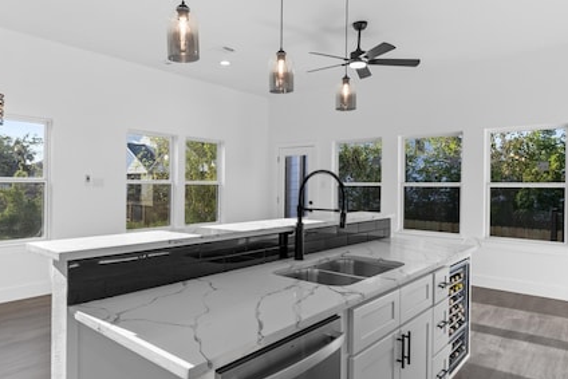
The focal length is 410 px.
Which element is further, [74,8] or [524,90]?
[524,90]

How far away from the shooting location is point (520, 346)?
356 centimetres

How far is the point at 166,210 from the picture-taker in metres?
5.98

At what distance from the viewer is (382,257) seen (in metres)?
2.49

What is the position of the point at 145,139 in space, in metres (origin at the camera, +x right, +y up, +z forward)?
(-1.98, 0.71, 5.67)

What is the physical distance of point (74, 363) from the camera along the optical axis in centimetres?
136

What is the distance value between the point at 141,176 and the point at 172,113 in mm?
1044

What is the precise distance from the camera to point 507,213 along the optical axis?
549 cm

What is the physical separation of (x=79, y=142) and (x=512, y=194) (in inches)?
212

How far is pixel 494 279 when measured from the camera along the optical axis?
5464mm

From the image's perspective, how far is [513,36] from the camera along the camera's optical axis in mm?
4669

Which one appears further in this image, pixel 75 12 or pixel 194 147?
pixel 194 147

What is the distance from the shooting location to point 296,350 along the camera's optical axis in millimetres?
1322

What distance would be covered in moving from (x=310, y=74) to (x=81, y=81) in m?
3.08

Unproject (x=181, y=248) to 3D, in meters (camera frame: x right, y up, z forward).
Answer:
(-0.46, -0.26, 1.79)

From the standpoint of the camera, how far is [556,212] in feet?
17.0

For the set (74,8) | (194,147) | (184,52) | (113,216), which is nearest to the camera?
(184,52)

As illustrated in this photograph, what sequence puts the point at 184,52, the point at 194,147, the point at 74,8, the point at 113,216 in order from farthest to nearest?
the point at 194,147
the point at 113,216
the point at 74,8
the point at 184,52

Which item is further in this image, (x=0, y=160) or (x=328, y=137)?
(x=328, y=137)

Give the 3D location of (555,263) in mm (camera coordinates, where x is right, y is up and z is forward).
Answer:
(3100, -849, 5099)

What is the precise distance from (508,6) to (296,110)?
377 cm

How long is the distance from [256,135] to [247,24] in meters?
3.31

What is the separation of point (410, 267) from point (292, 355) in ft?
3.58
